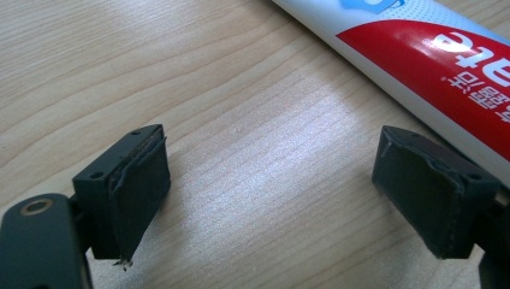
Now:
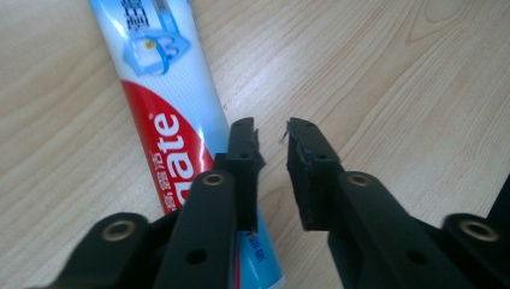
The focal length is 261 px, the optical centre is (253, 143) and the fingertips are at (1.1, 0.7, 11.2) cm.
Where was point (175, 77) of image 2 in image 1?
[416, 3]
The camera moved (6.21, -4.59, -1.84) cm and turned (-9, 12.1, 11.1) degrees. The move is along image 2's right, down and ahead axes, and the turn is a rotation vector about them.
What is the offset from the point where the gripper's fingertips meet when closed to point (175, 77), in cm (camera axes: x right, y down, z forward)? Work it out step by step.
Same point in image 1: (416, 3)
Lens distortion: small
Corrected for the turn = (416, 3) rotated by (9, -12.1, -11.1) degrees = (328, -63)
Disparity in x = 328 − 175 = 153 px
Pixels from centre = 328 − 253 = 75 px
Depth = (focal length × move right − pixels from centre × move ahead) / disparity = (261 × 6.21 − 75 × (-1.84)) / 153 = (1620.81 − (-138)) / 153 = 1758.81 / 153 = 11.5 cm
Right of the camera = (x − centre x) × depth / focal length = (175 − 253) × 11.5 / 261 = -3.4 cm
Down from the camera = (y − centre y) × depth / focal length = (77 − 143) × 11.5 / 261 = -2.9 cm
From the fingertips = (right, down, depth) − fingertips = (-3.4, -2.9, 11.5) − (1.1, 0.7, 11.2) = (-4.5, -3.6, 0.3) cm
Between the fingers? no
